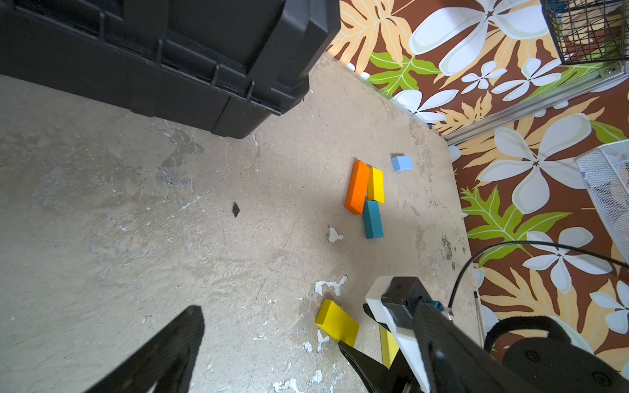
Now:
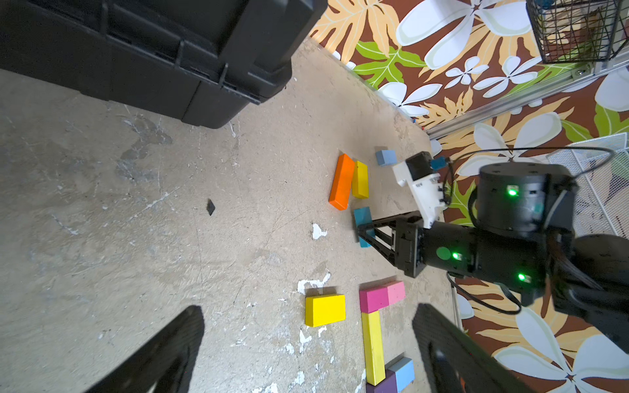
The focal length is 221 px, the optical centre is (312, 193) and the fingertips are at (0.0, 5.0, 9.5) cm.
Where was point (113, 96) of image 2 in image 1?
[157, 113]
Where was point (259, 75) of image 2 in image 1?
[281, 90]
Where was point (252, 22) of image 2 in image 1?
[275, 46]
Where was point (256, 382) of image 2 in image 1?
[277, 376]
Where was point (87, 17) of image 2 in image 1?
[146, 50]
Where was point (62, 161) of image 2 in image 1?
[116, 169]
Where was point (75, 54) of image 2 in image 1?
[132, 79]
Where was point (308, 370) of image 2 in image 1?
[325, 370]
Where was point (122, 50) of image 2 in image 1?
[170, 75]
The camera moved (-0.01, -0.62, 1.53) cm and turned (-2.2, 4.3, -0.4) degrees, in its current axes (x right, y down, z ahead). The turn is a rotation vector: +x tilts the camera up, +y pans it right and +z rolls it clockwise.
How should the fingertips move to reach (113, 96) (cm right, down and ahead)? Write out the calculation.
In image 1: (157, 113)
Lens distortion: small
Without the rotation = (157, 113) rotated by (2.2, -4.3, 0.4) degrees = (129, 97)
Shift in x = 129 − 113 = 16 px
Pixels from centre = 129 − 312 = -183 px
Depth = (focal length × move right − pixels from centre × move ahead) / shift = (221 × (-0.01) − (-183) × 1.53) / 16 = (-2.21 − (-279.99)) / 16 = 277.78 / 16 = 17.4 cm
Right of the camera ≈ -15.7 cm
Down from the camera ≈ -7.2 cm
From the fingertips = (right, down, depth) − fingertips = (-15.7, -7.2, 17.4) − (0.0, 5.0, 9.5) = (-15.7, -12.2, 7.9) cm
Between the fingers? no
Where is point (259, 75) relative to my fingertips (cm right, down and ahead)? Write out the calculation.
In image 1: (281, 90)
Lens distortion: small
Without the rotation = (281, 90) rotated by (2.2, -4.3, 0.4) degrees = (264, 78)
Shift in x = 264 − 259 = 5 px, too small to triangulate
Depth by eye ≈ 15.6 cm
Right of the camera ≈ -3.7 cm
Down from the camera ≈ -7.8 cm
From the fingertips = (right, down, depth) − fingertips = (-3.7, -7.8, 15.6) − (0.0, 5.0, 9.5) = (-3.7, -12.8, 6.1) cm
Between the fingers? no
